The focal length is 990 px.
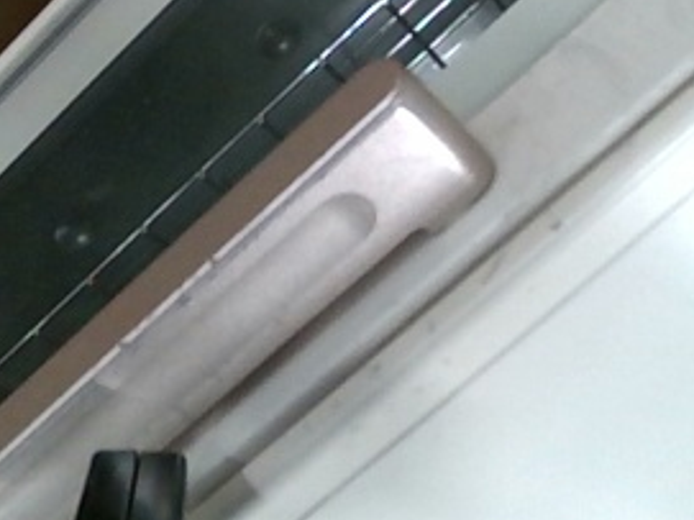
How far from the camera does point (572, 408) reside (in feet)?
0.608

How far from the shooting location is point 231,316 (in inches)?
6.26

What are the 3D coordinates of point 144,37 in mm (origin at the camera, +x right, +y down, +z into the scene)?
(-54, -59, 254)

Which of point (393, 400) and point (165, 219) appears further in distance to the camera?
point (165, 219)

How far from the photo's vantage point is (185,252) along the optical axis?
0.513 ft

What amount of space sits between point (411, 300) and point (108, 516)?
2.35 inches

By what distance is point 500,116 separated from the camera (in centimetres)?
17.0

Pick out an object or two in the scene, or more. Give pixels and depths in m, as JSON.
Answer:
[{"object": "door", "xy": [152, 175], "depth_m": 0.329}]

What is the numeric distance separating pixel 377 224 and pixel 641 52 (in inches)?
1.94

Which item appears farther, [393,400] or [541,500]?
[541,500]

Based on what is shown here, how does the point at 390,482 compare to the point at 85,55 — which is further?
the point at 85,55

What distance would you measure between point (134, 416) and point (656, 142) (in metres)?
0.093

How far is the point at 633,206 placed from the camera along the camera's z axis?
157mm

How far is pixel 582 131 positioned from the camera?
159 millimetres

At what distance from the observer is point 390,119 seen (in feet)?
0.488

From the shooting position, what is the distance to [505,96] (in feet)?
0.559

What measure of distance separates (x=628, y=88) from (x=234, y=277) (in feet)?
0.222

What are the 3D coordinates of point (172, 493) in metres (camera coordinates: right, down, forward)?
(-0.024, 0.031, 0.136)
